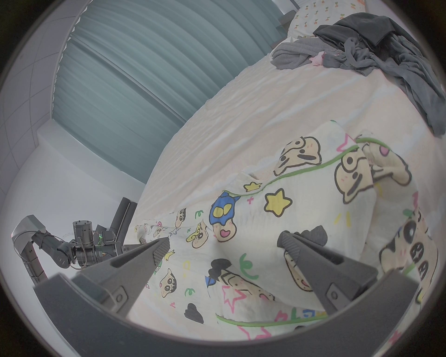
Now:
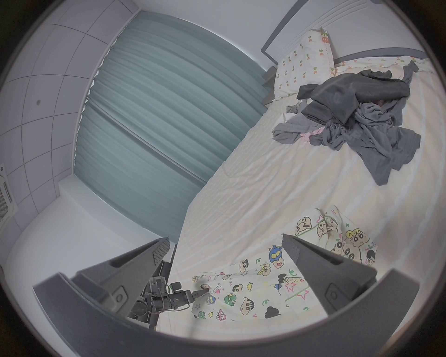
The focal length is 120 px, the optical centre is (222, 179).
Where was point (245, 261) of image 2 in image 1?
[183, 210]
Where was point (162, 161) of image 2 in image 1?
[140, 94]
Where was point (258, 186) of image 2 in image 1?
[236, 112]
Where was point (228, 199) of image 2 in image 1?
[198, 132]
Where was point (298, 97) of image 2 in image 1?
[315, 33]
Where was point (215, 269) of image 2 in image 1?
[158, 217]
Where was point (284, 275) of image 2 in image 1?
[225, 266]
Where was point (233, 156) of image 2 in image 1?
[220, 92]
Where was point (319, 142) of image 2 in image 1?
[336, 64]
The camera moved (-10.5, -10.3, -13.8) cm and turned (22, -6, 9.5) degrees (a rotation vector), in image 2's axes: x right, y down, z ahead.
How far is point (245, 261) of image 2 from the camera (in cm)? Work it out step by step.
Same point in image 1: (183, 210)
Lens distortion: too large to triangulate
Estimated depth ≈ 32.3 cm
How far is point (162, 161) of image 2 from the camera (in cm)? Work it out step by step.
Same point in image 1: (140, 94)
Lens distortion: too large to triangulate
Estimated depth ≈ 157.0 cm
